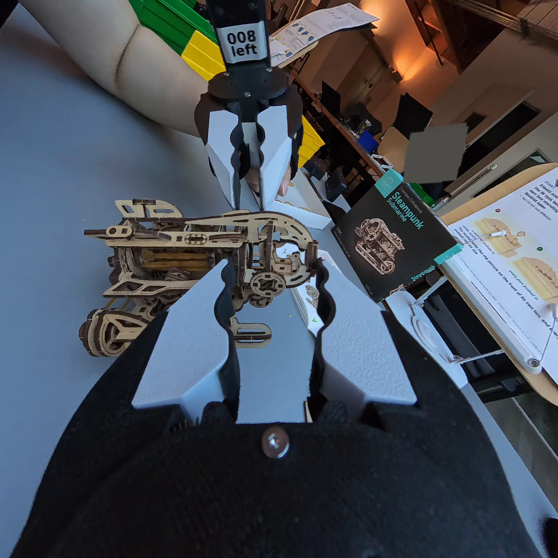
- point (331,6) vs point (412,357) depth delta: 4.07 meters
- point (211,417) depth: 0.06 meters
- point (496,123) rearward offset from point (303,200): 2.92 meters
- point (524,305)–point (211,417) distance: 0.48 meters
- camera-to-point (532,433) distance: 2.67 meters
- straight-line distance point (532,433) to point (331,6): 7.02 meters
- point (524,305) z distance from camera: 0.35 meters
